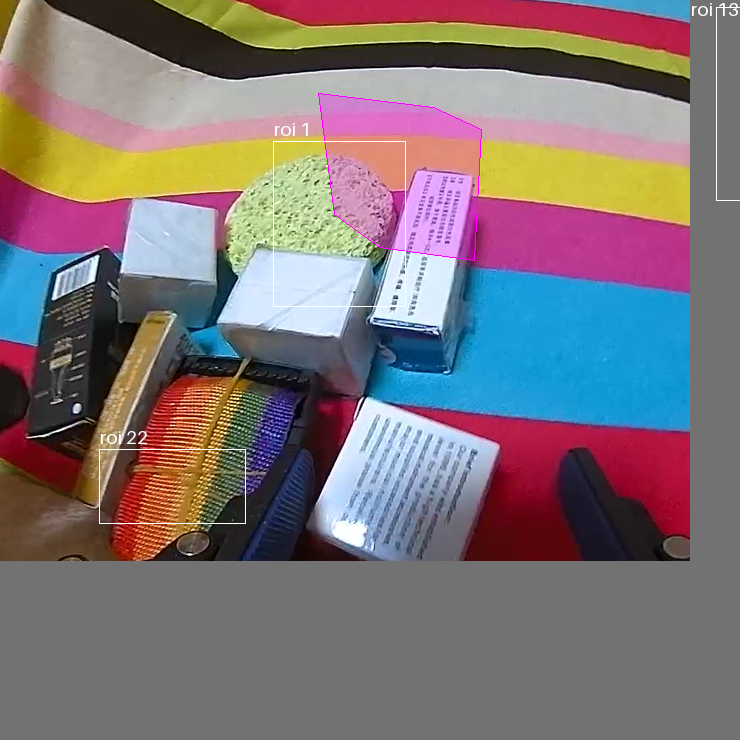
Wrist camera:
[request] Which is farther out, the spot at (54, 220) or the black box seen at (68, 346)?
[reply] the spot at (54, 220)
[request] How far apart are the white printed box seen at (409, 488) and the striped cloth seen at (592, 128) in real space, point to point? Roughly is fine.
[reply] around 0.22m
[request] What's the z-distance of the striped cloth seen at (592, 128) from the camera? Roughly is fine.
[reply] around 0.23m
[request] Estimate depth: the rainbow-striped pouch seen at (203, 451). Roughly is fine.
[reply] around 0.13m
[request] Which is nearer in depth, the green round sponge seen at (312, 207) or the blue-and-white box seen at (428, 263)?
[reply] the blue-and-white box
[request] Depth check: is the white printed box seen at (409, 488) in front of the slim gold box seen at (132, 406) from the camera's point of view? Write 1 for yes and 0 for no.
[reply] 1
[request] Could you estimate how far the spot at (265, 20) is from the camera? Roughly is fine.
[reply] around 0.35m
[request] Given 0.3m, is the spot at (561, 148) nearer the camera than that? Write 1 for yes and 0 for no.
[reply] 1
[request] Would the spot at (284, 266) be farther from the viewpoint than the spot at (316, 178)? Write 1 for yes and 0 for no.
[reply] 0
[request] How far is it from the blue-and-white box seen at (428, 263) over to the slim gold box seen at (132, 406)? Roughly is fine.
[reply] around 0.11m
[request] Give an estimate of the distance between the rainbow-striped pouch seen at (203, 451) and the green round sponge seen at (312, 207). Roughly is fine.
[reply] around 0.12m
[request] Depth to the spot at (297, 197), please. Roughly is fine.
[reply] around 0.21m
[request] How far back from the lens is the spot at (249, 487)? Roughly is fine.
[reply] around 0.12m
